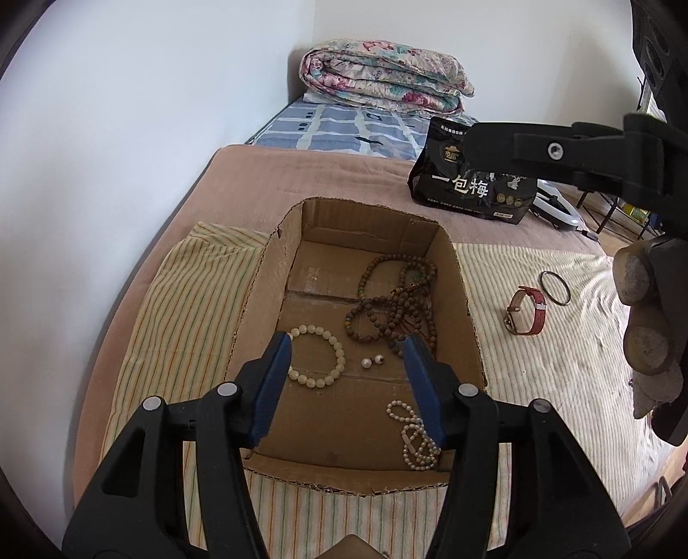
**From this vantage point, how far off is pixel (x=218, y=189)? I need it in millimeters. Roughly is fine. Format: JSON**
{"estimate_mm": 388}

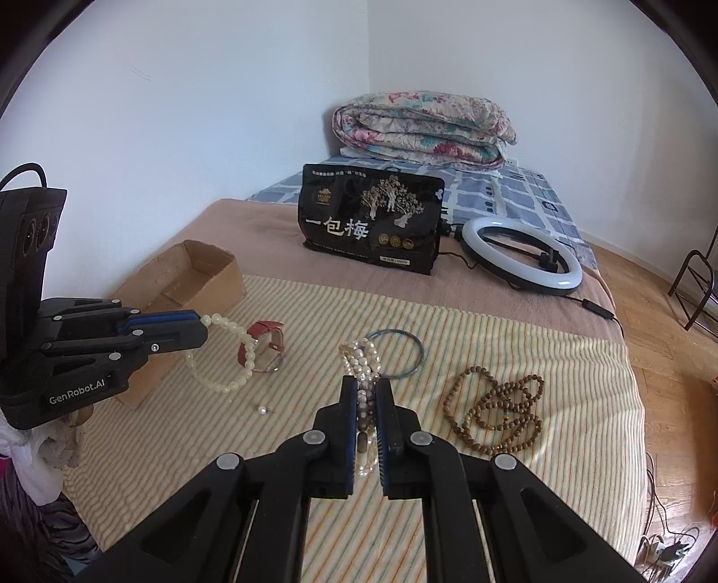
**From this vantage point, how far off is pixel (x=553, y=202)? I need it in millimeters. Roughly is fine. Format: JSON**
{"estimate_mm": 772}

